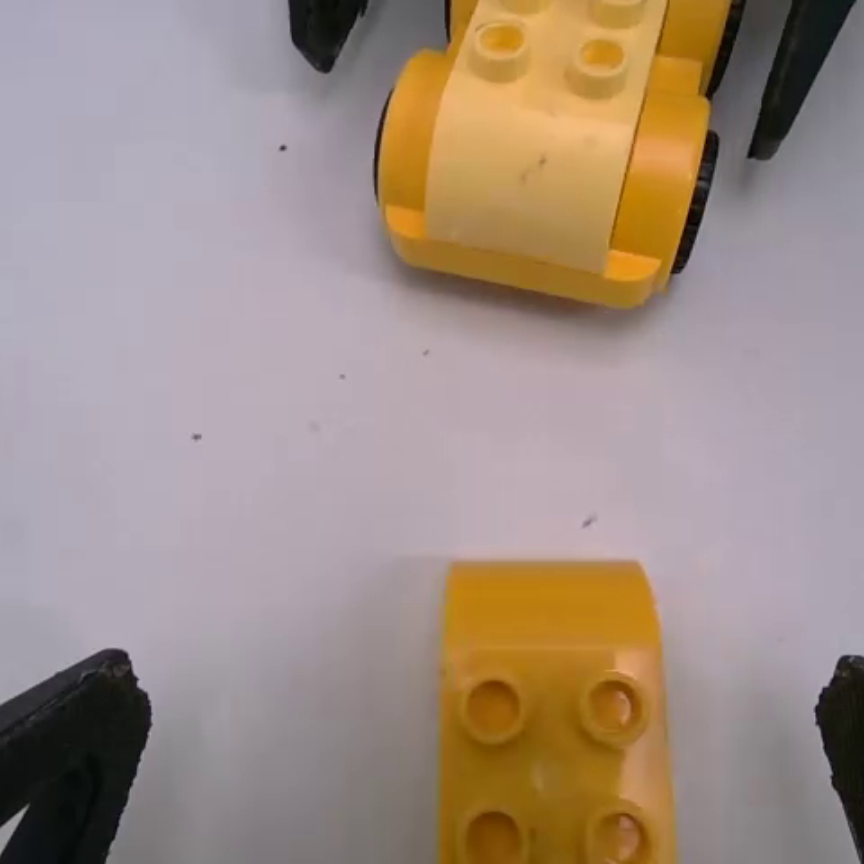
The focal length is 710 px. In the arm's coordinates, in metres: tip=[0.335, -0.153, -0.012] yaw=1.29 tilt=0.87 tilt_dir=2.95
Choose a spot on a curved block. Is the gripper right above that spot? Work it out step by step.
Curved block: pixel (549, 621)
Spot straight below the gripper: (480, 694)
Error right in the picture ≈ 0.010 m
Error up in the picture ≈ 0.010 m
Picture right, in the arm's axes = (cos(yaw), sin(yaw)) = (cos(1.29), sin(1.29)) = (0.277, 0.961)
Picture up, in the arm's axes = (-sin(yaw), cos(yaw)) = (-0.961, 0.277)
Move = error right × picture right + error up × picture up = 0.010 × (0.277, 0.961) + 0.010 × (-0.961, 0.277) = (-0.007, 0.012) m
Target = tip + move = (0.335, -0.153) + (-0.007, 0.012) = (0.328, -0.141) m
Length of the move = √((-0.007)² + 0.012²) = 0.014 m
Lined up (within 0.02 m)? 0.014 < 0.02, so yes
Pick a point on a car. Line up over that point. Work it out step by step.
Car: pixel (542, 164)
Spot straight below the gripper: (480, 694)
Error right in the picture ≈ 0.012 m
Error up in the picture ≈ 0.081 m
Picture right, in the arm's axes = (cos(yaw), sin(yaw)) = (cos(1.29), sin(1.29)) = (0.277, 0.961)
Picture up, in the arm's axes = (-sin(yaw), cos(yaw)) = (-0.961, 0.277)
Move = error right × picture right + error up × picture up = 0.012 × (0.277, 0.961) + 0.081 × (-0.961, 0.277) = (-0.075, 0.034) m
Target = tip + move = (0.335, -0.153) + (-0.075, 0.034) = (0.260, -0.119) m
Length of the move = √((-0.075)² + 0.034²) = 0.082 m
Lined up before moving (within 0.02 m)? 0.082 ≥ 0.02, so no
